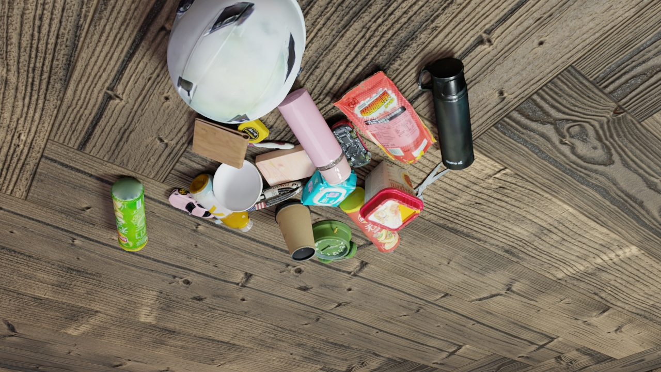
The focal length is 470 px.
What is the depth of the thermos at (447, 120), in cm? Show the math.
Edges: (438, 59), (456, 170)
True span across the view: about 22.4 cm
Span in the image = sqrt((456 - 438)^2 + (170 - 59)^2) = 112 px
Depth = focal length * true span / span in the image = 470 * 22.4 / 112 = 94.0 cm
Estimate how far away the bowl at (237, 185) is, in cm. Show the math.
Edges: (243, 160), (243, 211)
True span across the view: about 11.5 cm
Span in the image = 211 - 160 = 51 px
Depth = focal length * true span / span in the image = 470 * 11.5 / 51 = 106.0 cm
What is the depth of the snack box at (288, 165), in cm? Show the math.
Edges: (260, 171), (310, 159)
True span across the view: about 11.5 cm
Span in the image = sqrt((310 - 260)^2 + (171 - 159)^2) = 51 px
Depth = focal length * true span / span in the image = 470 * 11.5 / 51 = 106.0 cm
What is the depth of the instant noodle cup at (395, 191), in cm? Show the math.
Edges: (365, 181), (423, 207)
True span across the view: about 14.4 cm
Span in the image = sqrt((423 - 365)^2 + (207 - 181)^2) = 64 px
Depth = focal length * true span / span in the image = 470 * 14.4 / 64 = 105.8 cm
